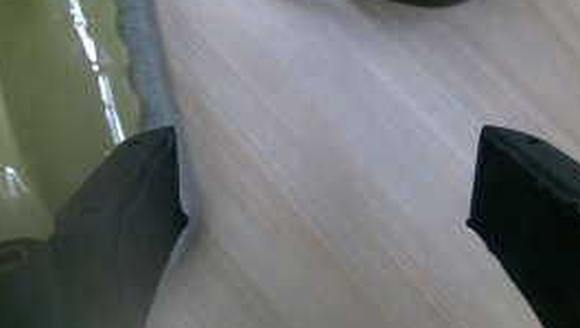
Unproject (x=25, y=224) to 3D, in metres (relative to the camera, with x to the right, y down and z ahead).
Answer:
(-0.068, 0.015, 0.122)

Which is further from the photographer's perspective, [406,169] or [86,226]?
[406,169]

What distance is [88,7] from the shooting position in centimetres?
14.1

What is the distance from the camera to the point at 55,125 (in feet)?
0.44

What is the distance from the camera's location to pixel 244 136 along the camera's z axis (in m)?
0.17

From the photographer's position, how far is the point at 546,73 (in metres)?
0.17

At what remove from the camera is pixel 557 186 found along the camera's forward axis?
0.08 m

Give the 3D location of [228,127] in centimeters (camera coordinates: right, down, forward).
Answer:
(-2.2, -1.3, 17.2)

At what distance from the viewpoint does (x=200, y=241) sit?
6.75 inches

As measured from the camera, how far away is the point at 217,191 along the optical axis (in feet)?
0.56

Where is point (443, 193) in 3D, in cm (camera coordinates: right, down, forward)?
(5.5, 1.0, 17.2)

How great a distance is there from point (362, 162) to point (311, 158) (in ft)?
0.06

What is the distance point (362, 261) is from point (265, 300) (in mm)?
37

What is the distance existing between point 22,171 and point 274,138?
0.08m

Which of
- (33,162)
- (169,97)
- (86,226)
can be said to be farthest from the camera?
(169,97)

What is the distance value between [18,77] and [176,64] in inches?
2.17

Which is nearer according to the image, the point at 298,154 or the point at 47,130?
the point at 47,130

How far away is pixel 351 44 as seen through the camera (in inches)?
6.78

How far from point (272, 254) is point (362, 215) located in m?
0.04

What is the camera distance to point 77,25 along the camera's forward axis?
0.14 meters

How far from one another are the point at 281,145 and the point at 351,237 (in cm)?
4.1

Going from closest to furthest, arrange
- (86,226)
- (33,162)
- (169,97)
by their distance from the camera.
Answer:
(86,226)
(33,162)
(169,97)

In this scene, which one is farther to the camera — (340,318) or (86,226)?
(340,318)
